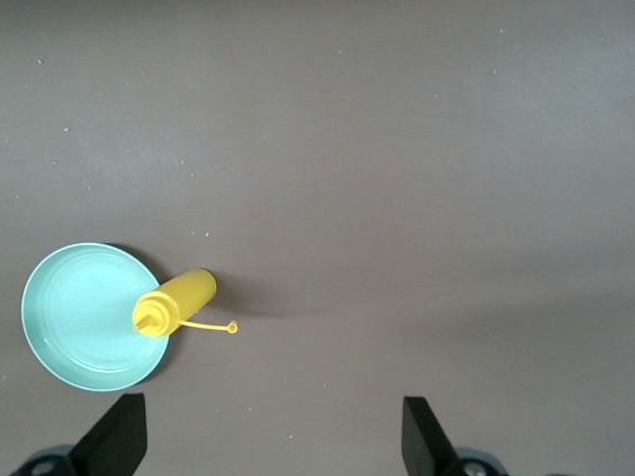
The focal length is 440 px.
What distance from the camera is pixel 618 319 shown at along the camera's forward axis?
54.8cm

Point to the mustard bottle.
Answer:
[172,303]

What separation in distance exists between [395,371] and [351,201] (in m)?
0.227

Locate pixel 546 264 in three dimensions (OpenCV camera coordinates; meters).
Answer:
(0.282, 0.032, 0.544)

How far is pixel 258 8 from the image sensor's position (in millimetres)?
525

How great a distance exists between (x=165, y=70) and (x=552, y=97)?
0.467m

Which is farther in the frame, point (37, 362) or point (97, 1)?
point (37, 362)

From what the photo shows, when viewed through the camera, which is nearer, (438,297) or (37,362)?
(438,297)

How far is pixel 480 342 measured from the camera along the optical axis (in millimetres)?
558

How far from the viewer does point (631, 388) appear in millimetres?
557

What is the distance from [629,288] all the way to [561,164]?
17.7cm

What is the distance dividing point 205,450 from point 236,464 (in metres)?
0.046

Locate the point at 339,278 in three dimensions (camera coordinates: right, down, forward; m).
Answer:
(0.027, 0.052, 0.557)

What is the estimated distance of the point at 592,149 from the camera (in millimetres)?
526

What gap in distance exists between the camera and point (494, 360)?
56.0 cm

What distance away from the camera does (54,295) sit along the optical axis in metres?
0.570

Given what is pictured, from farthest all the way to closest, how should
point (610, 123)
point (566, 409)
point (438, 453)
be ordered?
point (566, 409), point (610, 123), point (438, 453)

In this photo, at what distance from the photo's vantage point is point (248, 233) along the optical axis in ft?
1.823
